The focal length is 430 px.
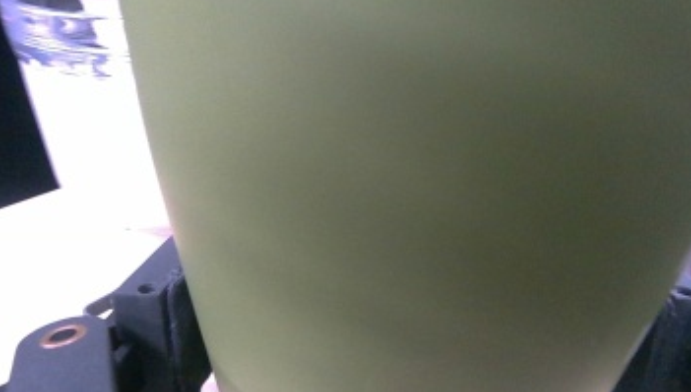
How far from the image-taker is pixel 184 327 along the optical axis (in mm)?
74

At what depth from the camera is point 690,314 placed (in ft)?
0.216

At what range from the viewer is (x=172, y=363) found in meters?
0.072

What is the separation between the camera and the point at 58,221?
1.532ft

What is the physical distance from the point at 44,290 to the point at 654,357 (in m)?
0.447

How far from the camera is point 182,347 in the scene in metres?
0.073

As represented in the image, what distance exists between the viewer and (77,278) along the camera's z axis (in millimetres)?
392

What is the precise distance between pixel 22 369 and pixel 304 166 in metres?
0.051

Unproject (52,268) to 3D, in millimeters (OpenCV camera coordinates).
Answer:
(-278, 69, 402)

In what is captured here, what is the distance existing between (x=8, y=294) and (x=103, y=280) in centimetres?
7.4

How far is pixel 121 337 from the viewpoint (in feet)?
0.233

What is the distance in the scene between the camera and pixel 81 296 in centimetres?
37.2

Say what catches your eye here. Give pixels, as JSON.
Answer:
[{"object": "bottle", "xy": [426, 194]}]

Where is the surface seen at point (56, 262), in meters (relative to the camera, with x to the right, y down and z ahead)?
(-0.279, 0.065, 0.410)
